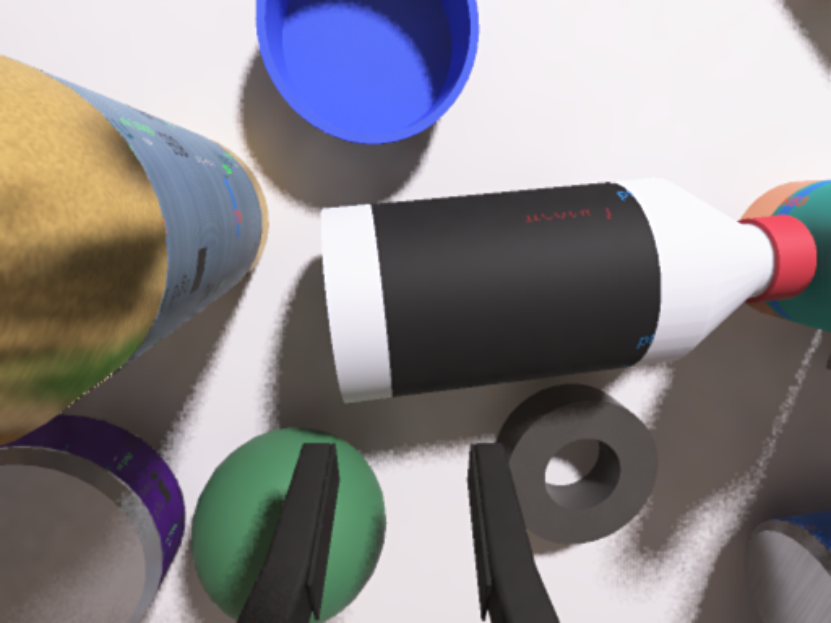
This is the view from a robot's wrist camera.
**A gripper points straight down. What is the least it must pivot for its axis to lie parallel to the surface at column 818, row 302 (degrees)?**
0°

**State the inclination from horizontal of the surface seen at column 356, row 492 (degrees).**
65°

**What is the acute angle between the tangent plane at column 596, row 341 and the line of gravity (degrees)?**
65°

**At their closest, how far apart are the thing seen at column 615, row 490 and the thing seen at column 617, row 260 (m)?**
0.02 meters

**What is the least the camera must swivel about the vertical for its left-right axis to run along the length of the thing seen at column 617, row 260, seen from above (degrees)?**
5°

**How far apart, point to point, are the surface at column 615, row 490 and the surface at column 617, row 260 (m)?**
0.11 meters

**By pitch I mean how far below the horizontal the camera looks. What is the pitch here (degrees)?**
76°

